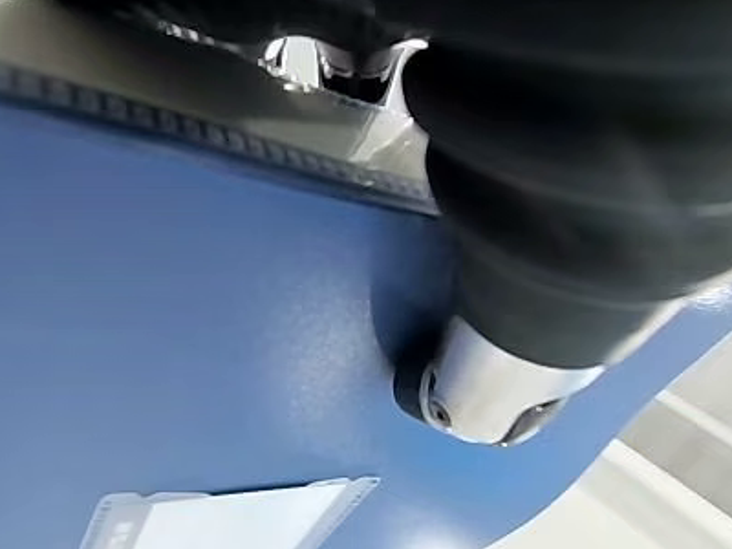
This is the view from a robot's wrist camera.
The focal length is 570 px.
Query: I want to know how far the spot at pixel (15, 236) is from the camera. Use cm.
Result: 7.2
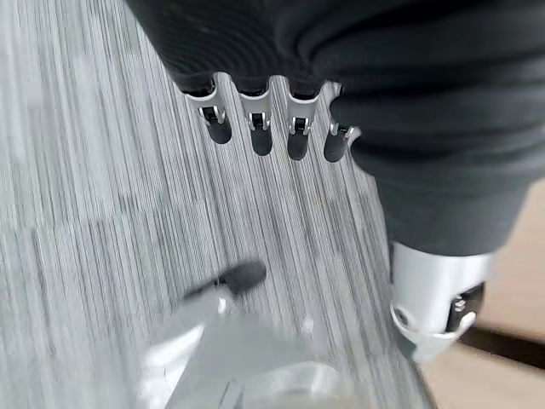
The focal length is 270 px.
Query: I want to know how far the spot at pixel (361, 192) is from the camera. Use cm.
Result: 67.5
